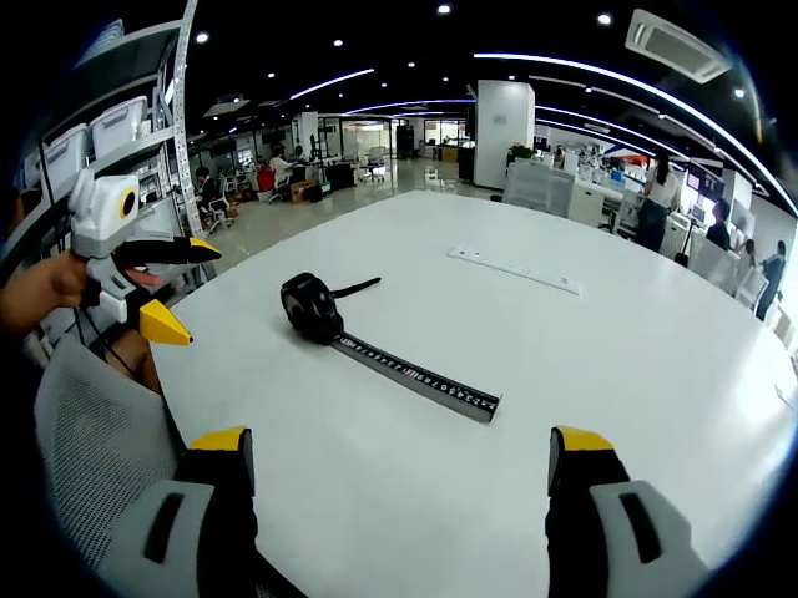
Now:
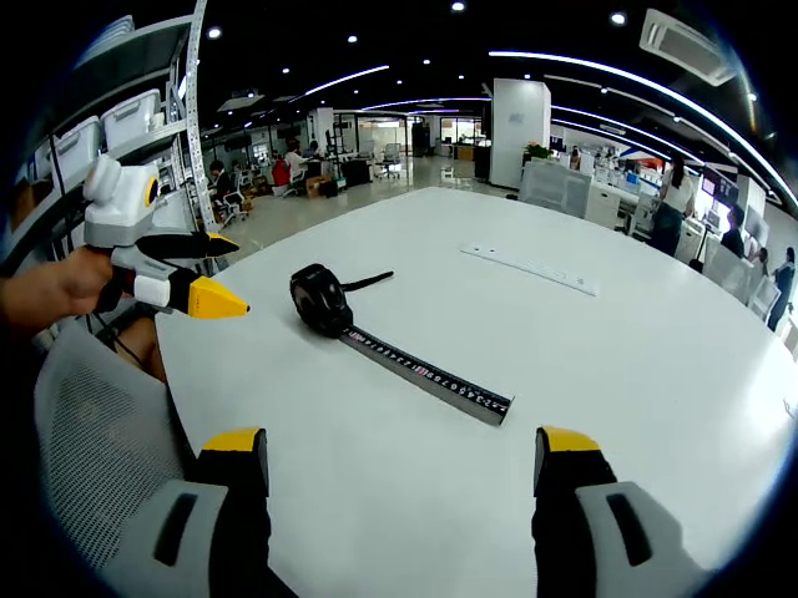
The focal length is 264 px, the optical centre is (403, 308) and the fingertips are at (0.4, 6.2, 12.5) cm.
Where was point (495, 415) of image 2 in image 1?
[484, 413]
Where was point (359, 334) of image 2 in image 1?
[350, 340]
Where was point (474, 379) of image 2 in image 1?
[462, 379]
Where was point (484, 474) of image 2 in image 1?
[476, 470]
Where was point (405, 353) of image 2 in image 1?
[396, 357]
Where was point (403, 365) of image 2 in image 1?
[394, 369]
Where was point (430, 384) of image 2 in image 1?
[421, 386]
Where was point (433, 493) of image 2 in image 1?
[427, 491]
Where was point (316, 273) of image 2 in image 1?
[306, 282]
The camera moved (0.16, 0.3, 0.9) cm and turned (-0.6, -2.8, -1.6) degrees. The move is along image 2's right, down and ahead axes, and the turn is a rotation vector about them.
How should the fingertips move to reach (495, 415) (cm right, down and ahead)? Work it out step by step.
Same point in image 1: (484, 413)
Lens distortion: small
With the camera's turn undone = (484, 413) rotated by (0.6, 2.8, 1.6) degrees = (495, 414)
Shift in y = 414 − 415 = -1 px, too small to triangulate
Estimated depth ≈ 22.4 cm
Right of the camera ≈ 8.7 cm
Down from the camera ≈ 10.1 cm
From the fingertips = (right, down, depth) − fingertips = (8.7, 10.1, 22.4) − (0.4, 6.2, 12.5) = (8.3, 3.9, 9.9) cm
Would closing now pinch that exact spot? no
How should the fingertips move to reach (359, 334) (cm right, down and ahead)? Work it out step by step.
Same point in image 1: (350, 340)
Lens distortion: small
With the camera's turn undone = (350, 340) rotated by (0.6, 2.8, 1.6) degrees = (363, 336)
Shift in x = 363 − 359 = 4 px, too small to triangulate
Estimated depth ≈ 32.8 cm
Right of the camera = (x − centre x) × depth ÷ focal length = (359 − 403) × 32.8 ÷ 264 = -5.5 cm
Down from the camera = (y − centre y) × depth ÷ focal length = (334 − 308) × 32.8 ÷ 264 = 3.2 cm
From the fingertips = (right, down, depth) − fingertips = (-5.5, 3.2, 32.8) − (0.4, 6.2, 12.5) = (-5.9, -3.0, 20.3) cm
Would closing now pinch that exact spot? no
